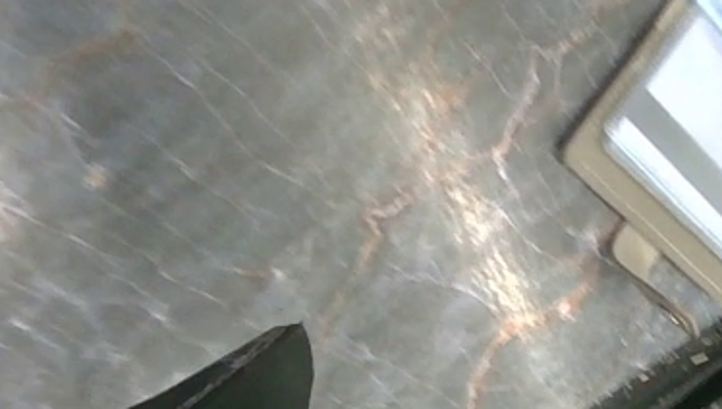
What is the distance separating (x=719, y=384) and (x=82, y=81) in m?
0.27

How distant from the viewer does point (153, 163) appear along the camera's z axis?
0.839 ft

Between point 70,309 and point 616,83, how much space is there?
0.19 metres

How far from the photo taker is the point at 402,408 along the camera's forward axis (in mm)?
292

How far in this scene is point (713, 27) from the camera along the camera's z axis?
0.935 feet

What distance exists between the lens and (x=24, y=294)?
0.833 ft

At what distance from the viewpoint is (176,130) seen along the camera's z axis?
0.26 meters

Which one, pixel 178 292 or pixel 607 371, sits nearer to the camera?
pixel 178 292

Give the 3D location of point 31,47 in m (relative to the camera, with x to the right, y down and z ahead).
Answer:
(-0.083, -0.041, 0.243)

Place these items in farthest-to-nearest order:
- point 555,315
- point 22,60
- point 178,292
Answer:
point 555,315, point 178,292, point 22,60

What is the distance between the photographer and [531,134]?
0.933 ft

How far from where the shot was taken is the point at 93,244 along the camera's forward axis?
256 mm

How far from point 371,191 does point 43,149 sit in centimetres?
9.2

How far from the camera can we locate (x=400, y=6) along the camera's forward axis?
264mm

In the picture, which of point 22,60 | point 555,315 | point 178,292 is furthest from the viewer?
point 555,315

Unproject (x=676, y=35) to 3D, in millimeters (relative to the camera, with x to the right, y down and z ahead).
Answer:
(111, -61, 284)

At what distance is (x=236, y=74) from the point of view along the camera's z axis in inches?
10.10

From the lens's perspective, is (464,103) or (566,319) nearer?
(464,103)

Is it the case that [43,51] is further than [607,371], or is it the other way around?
[607,371]

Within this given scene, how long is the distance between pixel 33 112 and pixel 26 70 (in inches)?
0.44

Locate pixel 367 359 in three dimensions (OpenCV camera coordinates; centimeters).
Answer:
(0.3, 5.2, 28.5)

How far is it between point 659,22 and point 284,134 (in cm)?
13.6
